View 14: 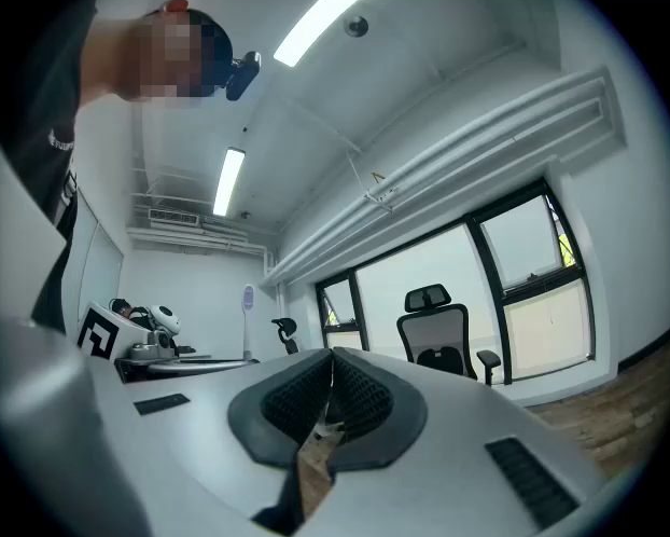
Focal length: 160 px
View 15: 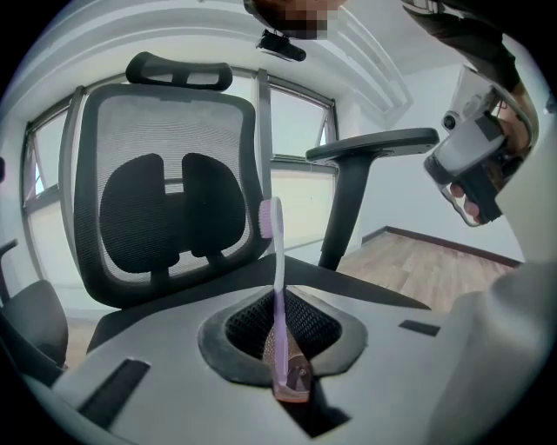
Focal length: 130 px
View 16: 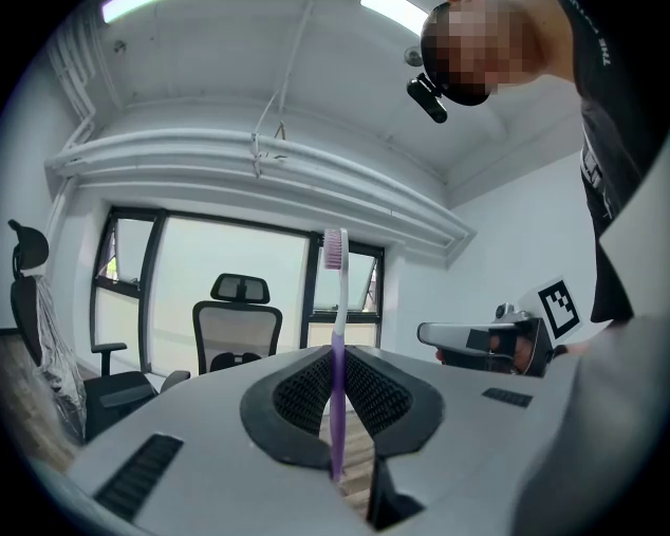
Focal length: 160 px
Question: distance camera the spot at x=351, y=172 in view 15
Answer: 22 cm

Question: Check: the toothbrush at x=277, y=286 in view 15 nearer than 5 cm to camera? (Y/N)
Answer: N

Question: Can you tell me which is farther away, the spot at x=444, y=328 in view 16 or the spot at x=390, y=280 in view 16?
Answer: the spot at x=390, y=280 in view 16

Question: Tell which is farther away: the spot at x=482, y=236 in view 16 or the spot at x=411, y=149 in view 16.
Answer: the spot at x=411, y=149 in view 16

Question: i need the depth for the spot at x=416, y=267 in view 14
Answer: 184 cm

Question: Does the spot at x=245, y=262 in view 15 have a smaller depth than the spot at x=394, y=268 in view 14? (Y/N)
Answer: Y

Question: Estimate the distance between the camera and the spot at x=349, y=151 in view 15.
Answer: 20 cm

